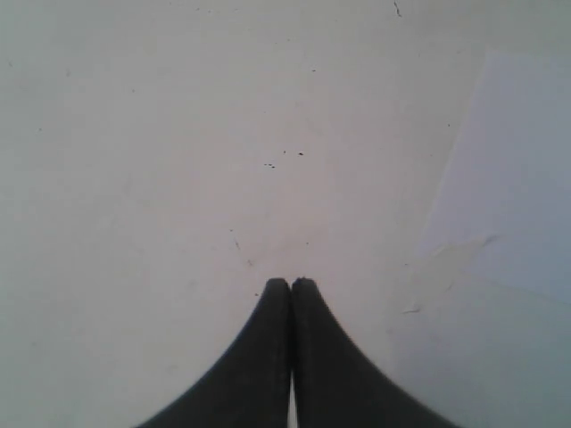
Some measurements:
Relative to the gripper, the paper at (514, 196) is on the right.
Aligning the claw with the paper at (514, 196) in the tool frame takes 13.8 cm right and 2.4 cm down.
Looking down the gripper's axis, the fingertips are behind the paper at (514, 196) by 15.1 cm.
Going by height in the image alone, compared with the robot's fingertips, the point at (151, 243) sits higher.
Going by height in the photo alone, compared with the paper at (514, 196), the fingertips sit lower.
